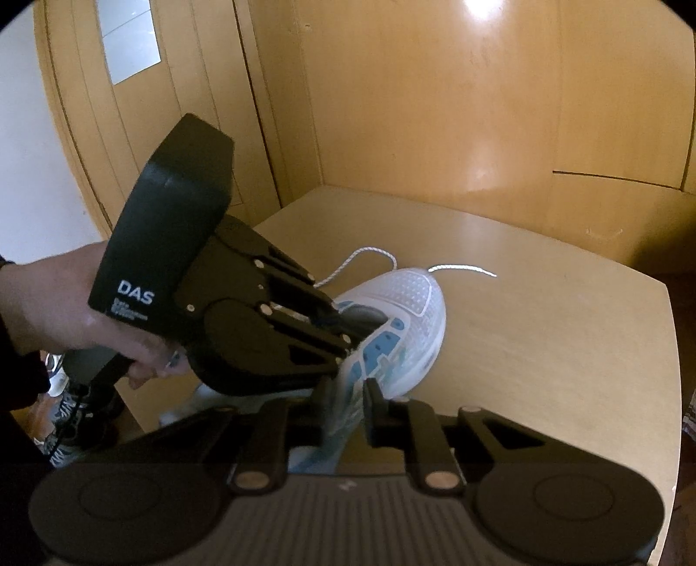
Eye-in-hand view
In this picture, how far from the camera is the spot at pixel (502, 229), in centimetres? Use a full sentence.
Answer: Seen from the camera, the spot at pixel (502, 229) lies at a depth of 41.5cm.
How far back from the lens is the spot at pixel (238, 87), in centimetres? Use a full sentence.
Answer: Measured from the camera, the spot at pixel (238, 87) is 72.9cm away.
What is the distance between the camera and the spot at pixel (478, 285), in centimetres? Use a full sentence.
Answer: The z-distance from the camera to the spot at pixel (478, 285) is 34.1cm.
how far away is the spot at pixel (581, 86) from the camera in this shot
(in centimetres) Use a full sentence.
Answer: The spot at pixel (581, 86) has a depth from the camera of 28.4cm.
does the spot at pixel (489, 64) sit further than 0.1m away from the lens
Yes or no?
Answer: Yes
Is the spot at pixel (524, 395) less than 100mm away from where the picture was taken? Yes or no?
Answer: No
